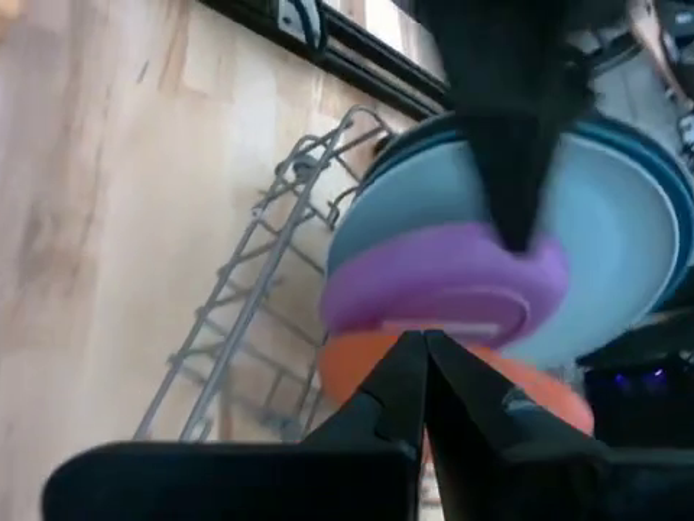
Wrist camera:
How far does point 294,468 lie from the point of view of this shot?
around 3.5 centimeters

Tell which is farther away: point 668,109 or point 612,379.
point 668,109

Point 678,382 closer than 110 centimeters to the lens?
no

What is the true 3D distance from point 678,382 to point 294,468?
around 251.8 centimeters

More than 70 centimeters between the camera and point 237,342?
no

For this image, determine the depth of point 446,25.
around 12.1 centimeters

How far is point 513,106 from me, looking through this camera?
around 12.0 centimeters

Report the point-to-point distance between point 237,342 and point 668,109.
around 552.1 centimeters

